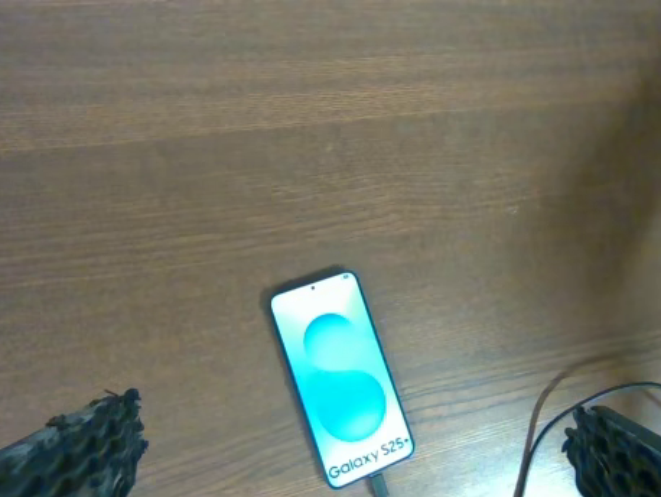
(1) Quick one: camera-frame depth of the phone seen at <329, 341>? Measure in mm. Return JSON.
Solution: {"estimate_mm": 372}
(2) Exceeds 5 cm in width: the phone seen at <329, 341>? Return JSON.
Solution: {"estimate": true}
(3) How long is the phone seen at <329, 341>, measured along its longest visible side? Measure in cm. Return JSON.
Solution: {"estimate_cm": 15.8}
